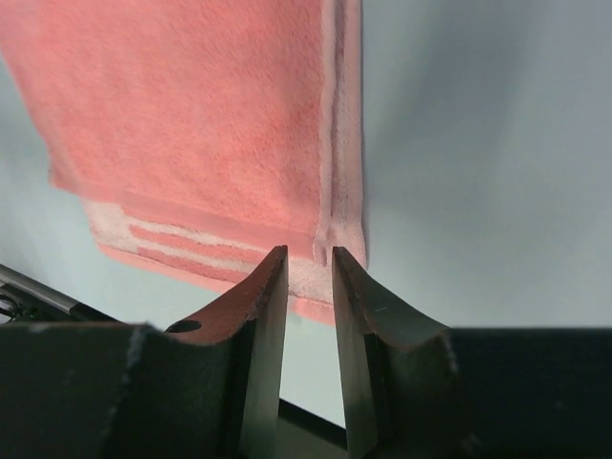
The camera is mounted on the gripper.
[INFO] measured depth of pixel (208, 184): 21.9 cm
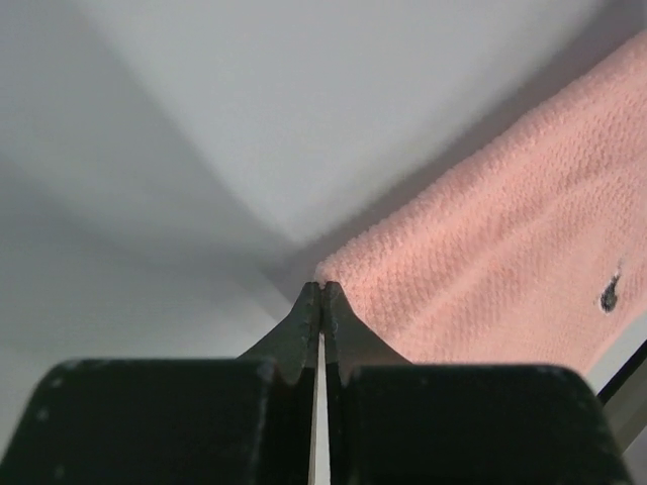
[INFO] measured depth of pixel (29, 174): 10.9 cm
